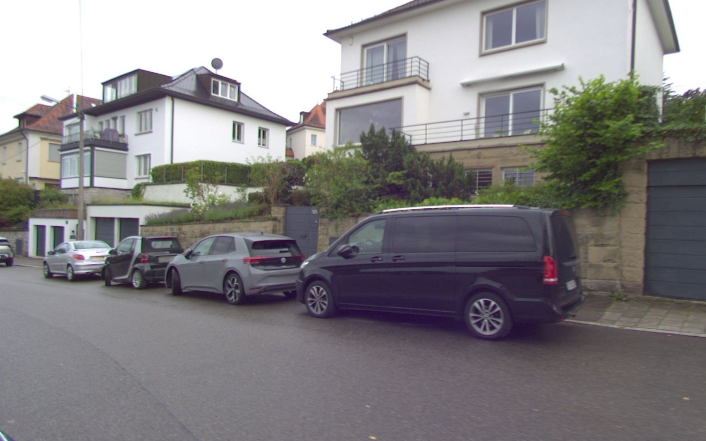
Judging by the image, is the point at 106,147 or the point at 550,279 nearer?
the point at 550,279

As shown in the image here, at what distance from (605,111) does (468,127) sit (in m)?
8.65

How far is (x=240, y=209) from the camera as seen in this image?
64.5ft

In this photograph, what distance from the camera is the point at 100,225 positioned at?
26.6 m

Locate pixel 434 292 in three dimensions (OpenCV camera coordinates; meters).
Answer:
(1.23, 1.04, 6.82)

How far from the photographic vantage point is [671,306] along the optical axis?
7.78 m

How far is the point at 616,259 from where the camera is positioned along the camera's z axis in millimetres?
9142

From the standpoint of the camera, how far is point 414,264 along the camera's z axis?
7.07m

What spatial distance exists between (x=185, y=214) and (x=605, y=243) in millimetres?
16586

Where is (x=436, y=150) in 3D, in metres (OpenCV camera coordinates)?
(2.92, -2.35, 15.88)

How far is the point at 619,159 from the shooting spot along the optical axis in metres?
9.17

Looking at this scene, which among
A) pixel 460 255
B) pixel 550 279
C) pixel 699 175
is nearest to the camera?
pixel 550 279

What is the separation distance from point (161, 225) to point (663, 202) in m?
19.3

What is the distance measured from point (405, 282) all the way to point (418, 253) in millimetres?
507

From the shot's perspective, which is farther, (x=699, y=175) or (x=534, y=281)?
(x=699, y=175)

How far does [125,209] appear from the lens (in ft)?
78.2

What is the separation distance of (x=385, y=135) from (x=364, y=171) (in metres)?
1.86

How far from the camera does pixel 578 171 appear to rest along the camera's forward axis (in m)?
9.66

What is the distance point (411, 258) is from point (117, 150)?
114 ft

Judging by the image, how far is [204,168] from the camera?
2565 cm

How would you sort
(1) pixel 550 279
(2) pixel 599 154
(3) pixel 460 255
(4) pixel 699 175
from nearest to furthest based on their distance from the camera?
1. (1) pixel 550 279
2. (3) pixel 460 255
3. (4) pixel 699 175
4. (2) pixel 599 154

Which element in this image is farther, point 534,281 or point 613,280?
point 613,280

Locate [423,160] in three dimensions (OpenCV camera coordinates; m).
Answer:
(2.15, -1.78, 13.86)
